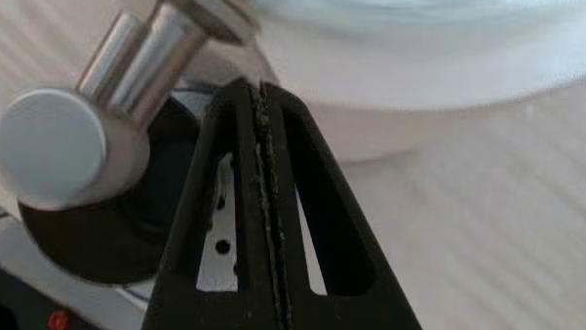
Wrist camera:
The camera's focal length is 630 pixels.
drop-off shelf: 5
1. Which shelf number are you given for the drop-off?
Shelf 5
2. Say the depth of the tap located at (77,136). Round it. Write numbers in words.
fourteen centimetres
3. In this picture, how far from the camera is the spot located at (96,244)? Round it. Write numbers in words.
twenty-two centimetres
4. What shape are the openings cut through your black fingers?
Long, tapering triangles
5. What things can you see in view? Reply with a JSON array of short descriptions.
["black gripper fingers", "silver metal fixture with a round end", "white rounded object", "dark round area", "small red object", "pale streaked surface"]
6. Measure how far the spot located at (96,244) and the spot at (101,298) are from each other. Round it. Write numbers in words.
seventy-three centimetres
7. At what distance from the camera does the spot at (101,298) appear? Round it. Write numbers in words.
ninety centimetres
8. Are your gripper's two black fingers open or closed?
The two fingers are closed, with their inner faces pressed together.
